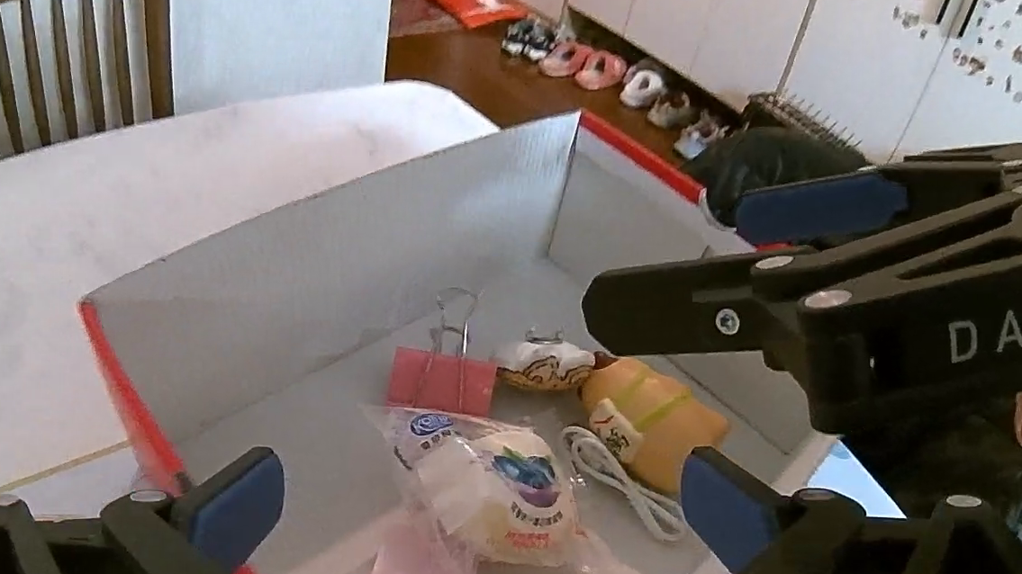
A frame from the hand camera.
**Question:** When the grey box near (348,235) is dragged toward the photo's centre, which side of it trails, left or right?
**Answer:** left

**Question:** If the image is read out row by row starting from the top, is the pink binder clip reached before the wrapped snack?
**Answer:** yes

